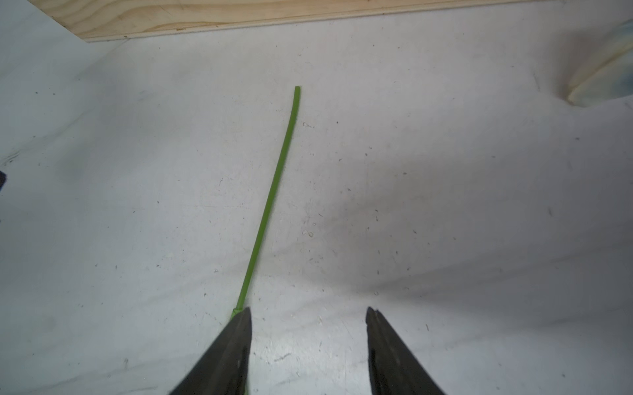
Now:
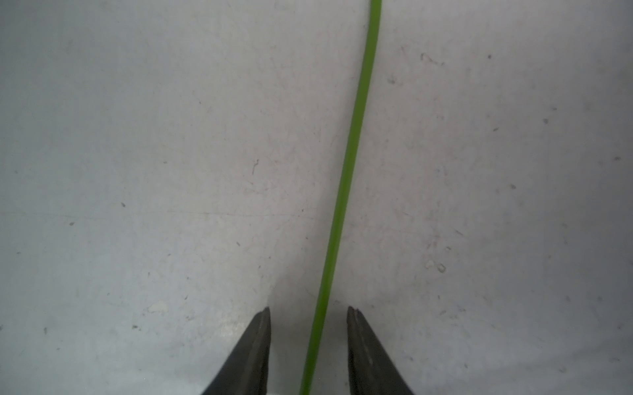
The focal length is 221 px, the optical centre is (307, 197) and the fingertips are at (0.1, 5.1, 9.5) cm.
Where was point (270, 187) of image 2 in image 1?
[227, 192]
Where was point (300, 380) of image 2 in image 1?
[236, 296]
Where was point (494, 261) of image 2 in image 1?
[338, 230]
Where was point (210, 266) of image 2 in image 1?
[196, 233]
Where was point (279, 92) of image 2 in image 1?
[234, 144]
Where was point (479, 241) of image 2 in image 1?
[331, 219]
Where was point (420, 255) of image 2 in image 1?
[300, 227]
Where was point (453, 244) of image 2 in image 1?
[317, 221]
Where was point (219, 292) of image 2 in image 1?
[199, 247]
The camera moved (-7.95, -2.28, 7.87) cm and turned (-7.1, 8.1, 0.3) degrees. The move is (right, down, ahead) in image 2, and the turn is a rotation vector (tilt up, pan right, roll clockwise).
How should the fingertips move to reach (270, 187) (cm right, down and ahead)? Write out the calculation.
In image 1: (227, 192)
Lens distortion: small
Without the rotation = (227, 192) rotated by (7.1, -8.1, -0.3) degrees = (188, 164)
Disparity in x = 188 − 270 = -82 px
Pixels from centre = 188 − 307 = -119 px
Depth = (focal length × move right − pixels from centre × move ahead) ÷ disparity = (221 × (-7.95) − (-119) × 7.87) ÷ (-82) = (-1756.95 − (-936.53)) ÷ (-82) = -820.42 ÷ (-82) = 10.0 cm
Right of the camera = (x − centre x) × depth ÷ focal length = (270 − 307) × 10.0 ÷ 221 = -1.7 cm
Down from the camera = (y − centre y) × depth ÷ focal length = (187 − 197) × 10.0 ÷ 221 = -0.5 cm
Offset = (right, down, depth) − fingertips = (-1.7, -0.5, 10.0) − (0.1, 5.1, 9.5) = (-1.8, -5.6, 0.5) cm
Between the fingers? no
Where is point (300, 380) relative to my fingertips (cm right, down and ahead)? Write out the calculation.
In image 1: (236, 296)
Lens distortion: small
Without the rotation = (236, 296) rotated by (7.1, -8.1, -0.3) degrees = (204, 270)
Disparity in y = 270 − 380 = -110 px
Pixels from centre = 270 − 197 = 73 px
Depth = (focal length × move down − pixels from centre × move ahead) ÷ disparity = (221 × (-2.28) − 73 × 7.87) ÷ (-110) = (-503.88 − 574.51) ÷ (-110) = -1078.39 ÷ (-110) = 9.8 cm
Right of the camera ≈ -0.3 cm
Down from the camera ≈ 7.6 cm
Offset = (right, down, depth) − fingertips = (-0.3, 7.6, 9.8) − (0.1, 5.1, 9.5) = (-0.4, 2.5, 0.3) cm
Between the fingers? no
